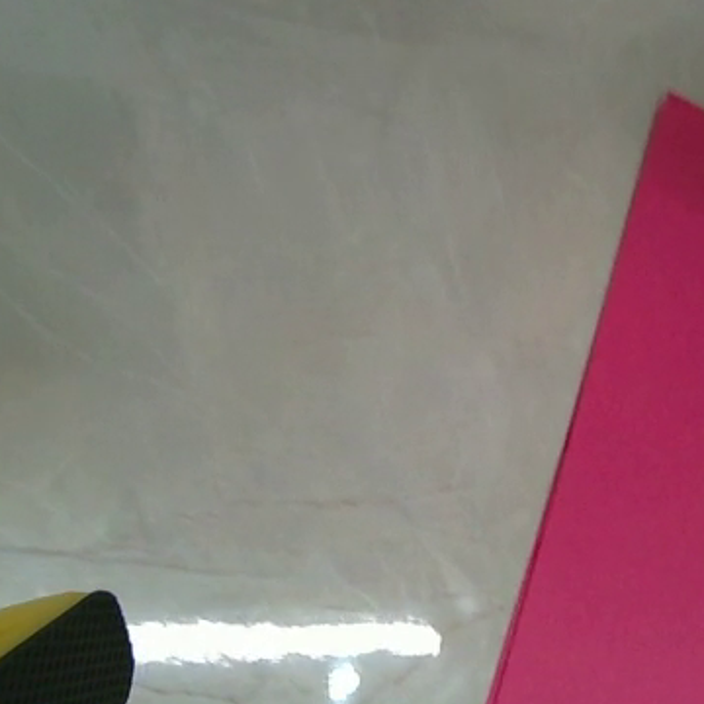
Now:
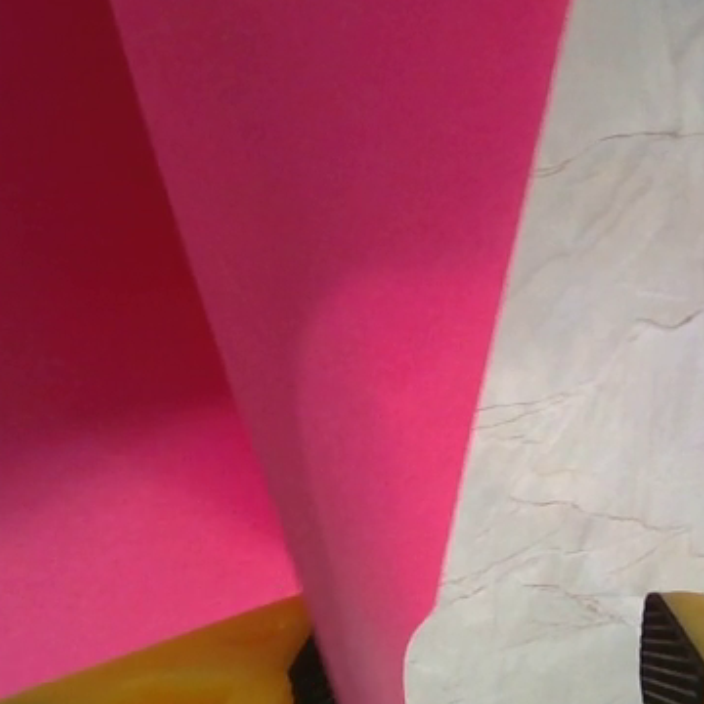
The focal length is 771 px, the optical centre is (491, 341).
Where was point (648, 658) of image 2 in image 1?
on the gripper
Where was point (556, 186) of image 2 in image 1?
out of view
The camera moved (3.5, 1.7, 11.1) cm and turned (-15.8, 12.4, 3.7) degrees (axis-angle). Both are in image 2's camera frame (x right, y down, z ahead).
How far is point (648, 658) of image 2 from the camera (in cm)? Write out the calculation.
In image 1: it moves with the camera, so can't triangulate
Depth by eye: about 9.0 cm
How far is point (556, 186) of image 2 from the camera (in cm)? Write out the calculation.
In image 1: out of view, so can't triangulate
Depth by eye: about 14.8 cm
